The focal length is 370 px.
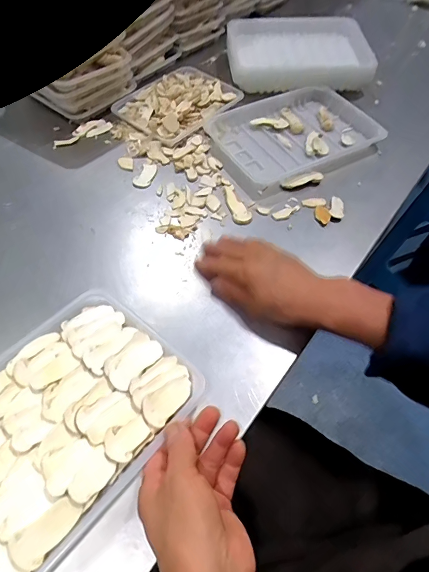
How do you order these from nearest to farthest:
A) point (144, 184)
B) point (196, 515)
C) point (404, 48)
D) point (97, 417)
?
point (196, 515)
point (97, 417)
point (144, 184)
point (404, 48)

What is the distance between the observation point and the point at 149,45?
62.0 centimetres

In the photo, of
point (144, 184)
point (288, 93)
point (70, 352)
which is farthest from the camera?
point (288, 93)

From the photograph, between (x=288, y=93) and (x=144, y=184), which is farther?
(x=288, y=93)

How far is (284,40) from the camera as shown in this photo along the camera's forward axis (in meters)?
0.65

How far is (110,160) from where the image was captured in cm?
53.2

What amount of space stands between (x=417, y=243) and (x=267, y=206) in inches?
41.28

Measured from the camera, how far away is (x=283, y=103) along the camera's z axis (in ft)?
1.98

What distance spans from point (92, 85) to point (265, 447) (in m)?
0.55

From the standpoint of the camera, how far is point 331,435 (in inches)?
41.31

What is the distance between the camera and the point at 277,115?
0.59 metres

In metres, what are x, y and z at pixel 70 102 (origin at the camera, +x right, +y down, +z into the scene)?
(-0.211, -0.268, 0.548)

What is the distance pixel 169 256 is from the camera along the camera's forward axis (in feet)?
1.43

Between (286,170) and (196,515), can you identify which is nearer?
(196,515)

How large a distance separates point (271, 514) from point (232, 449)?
140 mm

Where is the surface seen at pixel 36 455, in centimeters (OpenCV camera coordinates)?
(-13.8, 13.1, 29.0)

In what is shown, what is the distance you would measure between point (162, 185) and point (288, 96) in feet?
0.90

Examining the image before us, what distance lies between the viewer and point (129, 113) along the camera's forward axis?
57.3cm

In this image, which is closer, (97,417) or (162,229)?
(97,417)

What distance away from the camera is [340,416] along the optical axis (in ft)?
3.43

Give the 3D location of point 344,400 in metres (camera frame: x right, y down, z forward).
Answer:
(0.367, 0.322, 1.055)

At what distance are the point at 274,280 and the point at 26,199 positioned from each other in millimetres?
340

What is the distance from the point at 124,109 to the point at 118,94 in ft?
0.14
